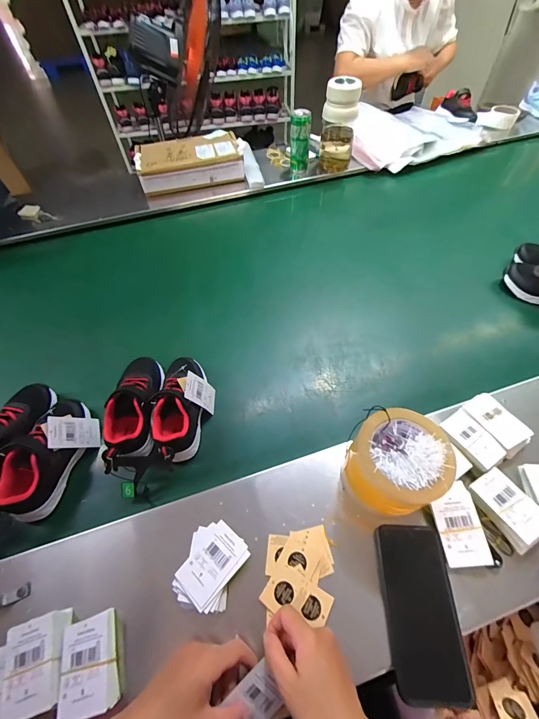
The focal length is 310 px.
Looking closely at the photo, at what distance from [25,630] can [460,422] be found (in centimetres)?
60.0

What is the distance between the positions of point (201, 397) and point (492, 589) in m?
0.45

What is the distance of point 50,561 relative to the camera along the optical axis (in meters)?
0.41

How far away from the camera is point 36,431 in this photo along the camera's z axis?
1.535 ft

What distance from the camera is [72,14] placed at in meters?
1.49

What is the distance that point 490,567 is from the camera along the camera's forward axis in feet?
1.21

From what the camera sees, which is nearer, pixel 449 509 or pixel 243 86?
pixel 449 509

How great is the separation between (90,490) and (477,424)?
593mm

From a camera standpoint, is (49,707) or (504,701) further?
(504,701)

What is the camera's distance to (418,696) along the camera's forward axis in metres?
0.31

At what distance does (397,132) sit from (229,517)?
3.742ft

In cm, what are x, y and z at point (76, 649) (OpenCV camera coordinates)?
(-21.2, 31.8, 33.9)

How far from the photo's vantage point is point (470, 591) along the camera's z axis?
1.191ft

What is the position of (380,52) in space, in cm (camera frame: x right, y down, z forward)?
(38.1, -105.7, 106.6)

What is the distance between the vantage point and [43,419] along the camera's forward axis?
47.0 centimetres

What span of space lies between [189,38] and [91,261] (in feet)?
3.00

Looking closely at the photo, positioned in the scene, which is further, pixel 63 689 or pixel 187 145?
pixel 187 145

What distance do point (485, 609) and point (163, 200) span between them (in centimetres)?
105.3

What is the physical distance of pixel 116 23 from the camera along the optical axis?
151.8cm

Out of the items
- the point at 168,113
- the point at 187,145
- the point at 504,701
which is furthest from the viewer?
the point at 168,113

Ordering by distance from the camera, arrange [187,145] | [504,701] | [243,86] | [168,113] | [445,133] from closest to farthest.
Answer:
[504,701] < [187,145] < [445,133] < [168,113] < [243,86]

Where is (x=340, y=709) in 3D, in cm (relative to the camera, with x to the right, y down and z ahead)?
(6.3, 30.7, 27.2)

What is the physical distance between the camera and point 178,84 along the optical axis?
114.5 centimetres
